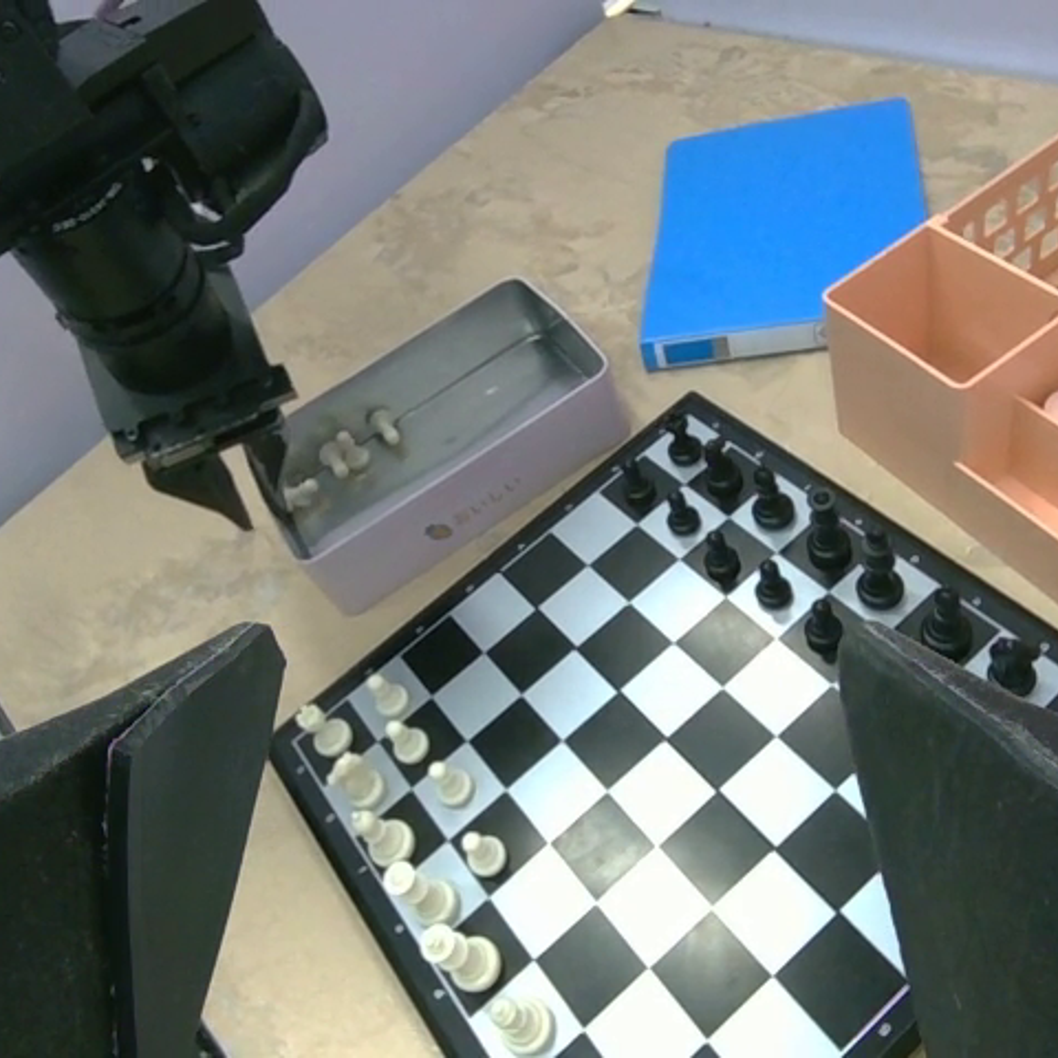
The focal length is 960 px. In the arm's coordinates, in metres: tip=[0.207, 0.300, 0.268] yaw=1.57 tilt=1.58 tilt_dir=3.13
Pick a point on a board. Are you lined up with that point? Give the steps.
Board: at (622, 693)
Spot straight below the gripper: (773, 1011)
Error right in the picture ≈ -0.046 m
Error up in the picture ≈ 0.130 m
Picture right, in the arm's axes = (cos(yaw), sin(yaw)) = (cos(1.57), sin(1.57)) = (0.001, 1.000)
Picture up, in the arm's axes = (-sin(yaw), cos(yaw)) = (-1.000, 0.001)
Move = error right * picture right + error up * picture up = -0.046 * (0.001, 1.000) + 0.130 * (-1.000, 0.001) = (-0.130, -0.046) m
New position = tip + move = (0.207, 0.300) + (-0.130, -0.046) = (0.077, 0.254) m
Length of the move = sqrt((-0.130)^2 + (-0.046)^2) = 0.138 m
Lined up (within 0.02 m)? 0.138 >= 0.02, so no
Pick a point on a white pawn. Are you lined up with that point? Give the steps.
White pawn: at (461, 953)
Spot straight below the gripper: (773, 1011)
Error right in the picture ≈ -0.103 m
Error up in the picture ≈ 0.020 m
Picture right, in the arm's axes = (cos(yaw), sin(yaw)) = (cos(1.57), sin(1.57)) = (0.001, 1.000)
Picture up, in the arm's axes = (-sin(yaw), cos(yaw)) = (-1.000, 0.001)
Move = error right * picture right + error up * picture up = -0.103 * (0.001, 1.000) + 0.020 * (-1.000, 0.001) = (-0.020, -0.103) m
New position = tip + move = (0.207, 0.300) + (-0.020, -0.103) = (0.187, 0.197) m
Length of the move = sqrt((-0.020)^2 + (-0.103)^2) = 0.105 m
Lined up (within 0.02 m)? 0.105 >= 0.02, so no
